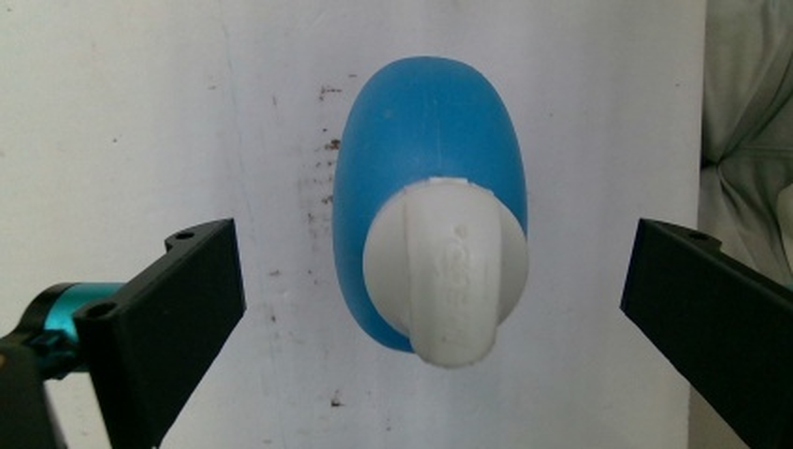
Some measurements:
width of the cap at (447, 281)?
3.3 centimetres.
What distance separates the blue bottle at (425, 141) from the camera?
9.5 centimetres.
How far does the cap at (447, 281) lie from the point of view of this shot?
7.1 centimetres.
